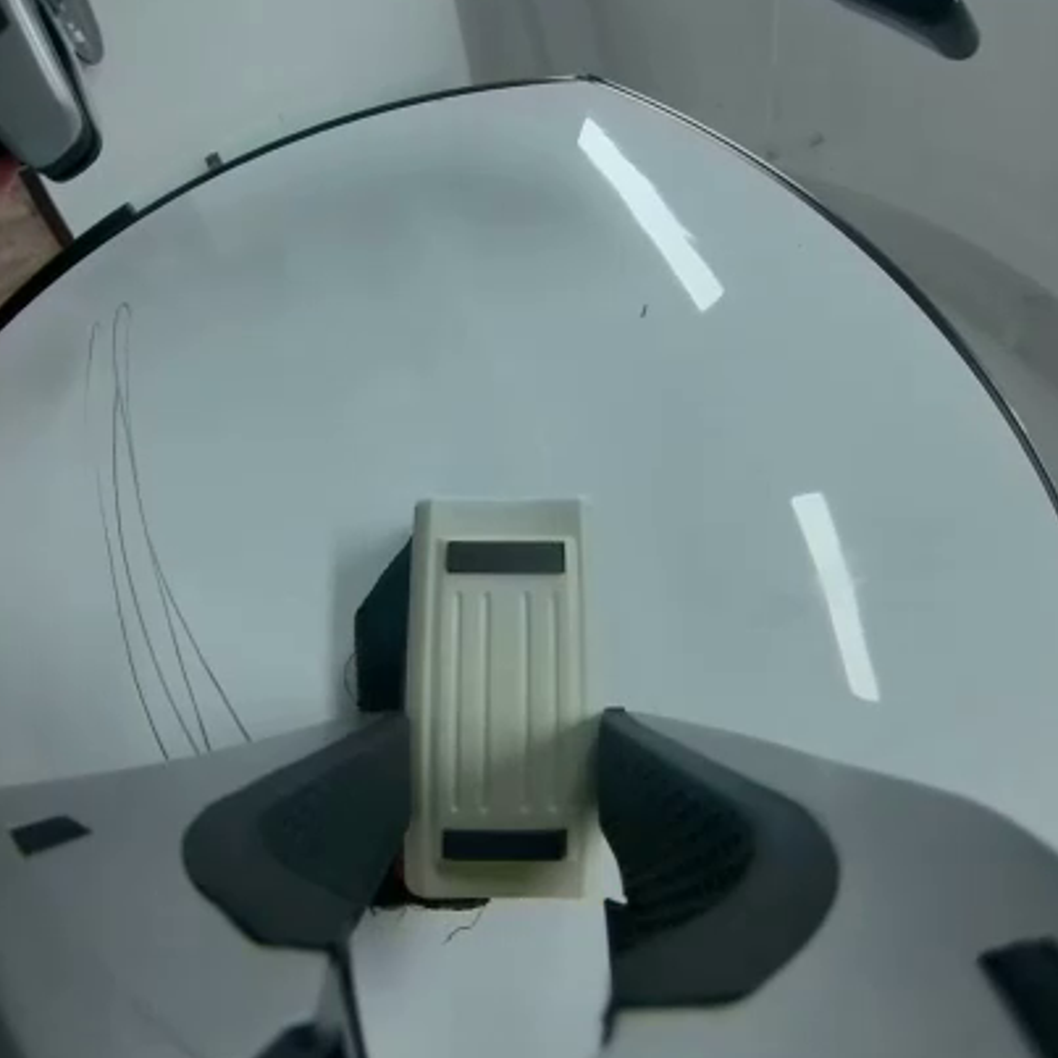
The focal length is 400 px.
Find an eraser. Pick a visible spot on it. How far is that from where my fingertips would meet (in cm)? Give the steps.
Where the fingertips would meet: pixel (475, 715), depth ≈ 10.7 cm
Eraser: pixel (502, 670), depth ≈ 9.5 cm
Forward = object depth - fingertip depth = 9.5 - 10.7 = -1.2 cm
Right of the fingertips ≈ 0.8 cm
Down from the fingertips ≈ -1.8 cm
Total distance = √(forward² + right² + down²) = √((-1.2)² + 0.8² + (-1.8)²) = 2.3 cm
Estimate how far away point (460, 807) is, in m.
0.087
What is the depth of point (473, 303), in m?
0.168
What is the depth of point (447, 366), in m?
0.156
